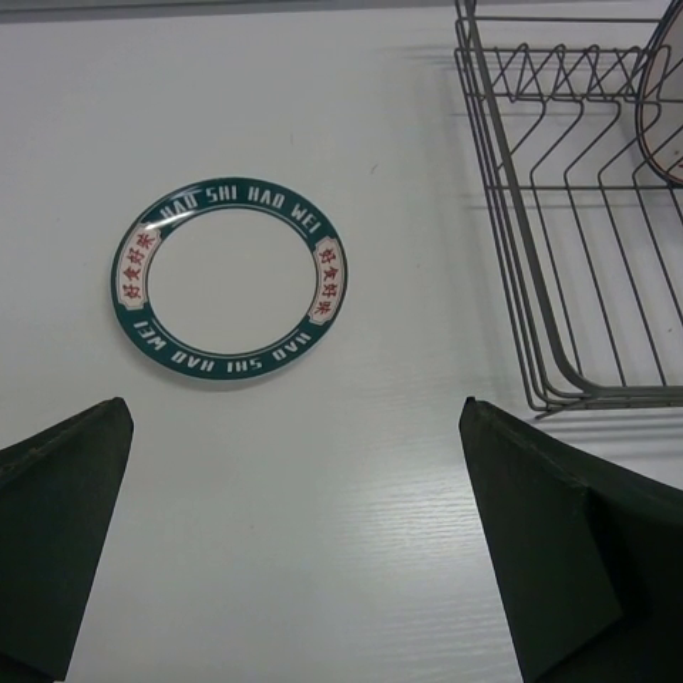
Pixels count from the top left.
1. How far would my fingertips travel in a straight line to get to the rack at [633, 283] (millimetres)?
401
